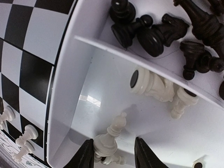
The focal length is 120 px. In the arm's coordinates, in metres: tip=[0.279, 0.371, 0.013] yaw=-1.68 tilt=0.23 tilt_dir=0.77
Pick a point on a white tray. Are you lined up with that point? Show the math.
White tray: pixel (70, 87)
Spot straight below the gripper: (113, 144)
Gap right in the picture ≈ -0.021 m
Gap up in the picture ≈ 0.057 m
Picture right, in the arm's axes = (cos(yaw), sin(yaw)) = (cos(-1.68), sin(-1.68)) = (-0.109, -0.994)
Picture up, in the arm's axes = (-sin(yaw), cos(yaw)) = (0.994, -0.109)
Move = gap right × picture right + gap up × picture up = -0.021 × (-0.109, -0.994) + 0.057 × (0.994, -0.109) = (0.059, 0.015) m
Goal = tip + move = (0.279, 0.371) + (0.059, 0.015) = (0.338, 0.386) m
Distance to move = √(0.059² + 0.015²) = 0.061 m
Lined up (within 0.02 m)? 0.061 ≥ 0.02, so no
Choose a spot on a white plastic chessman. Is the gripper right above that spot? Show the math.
White plastic chessman: pixel (111, 134)
Spot straight below the gripper: (113, 144)
Gap right in the picture ≈ -0.001 m
Gap up in the picture ≈ 0.017 m
Picture right, in the arm's axes = (cos(yaw), sin(yaw)) = (cos(-1.68), sin(-1.68)) = (-0.109, -0.994)
Picture up, in the arm's axes = (-sin(yaw), cos(yaw)) = (0.994, -0.109)
Move = gap right × picture right + gap up × picture up = -0.001 × (-0.109, -0.994) + 0.017 × (0.994, -0.109) = (0.017, -0.001) m
Goal = tip + move = (0.279, 0.371) + (0.017, -0.001) = (0.296, 0.370) m
Distance to move = √(0.017² + (-0.001)²) = 0.017 m
Lined up (within 0.02 m)? 0.017 < 0.02, so yes
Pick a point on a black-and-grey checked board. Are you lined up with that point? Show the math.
Black-and-grey checked board: pixel (31, 35)
Spot straight below the gripper: (113, 144)
Gap right in the picture ≈ -0.053 m
Gap up in the picture ≈ 0.092 m
Picture right, in the arm's axes = (cos(yaw), sin(yaw)) = (cos(-1.68), sin(-1.68)) = (-0.109, -0.994)
Picture up, in the arm's axes = (-sin(yaw), cos(yaw)) = (0.994, -0.109)
Move = gap right × picture right + gap up × picture up = -0.053 × (-0.109, -0.994) + 0.092 × (0.994, -0.109) = (0.097, 0.043) m
Goal = tip + move = (0.279, 0.371) + (0.097, 0.043) = (0.376, 0.414) m
Distance to move = √(0.097² + 0.043²) = 0.106 m
Lined up (within 0.02 m)? 0.106 ≥ 0.02, so no
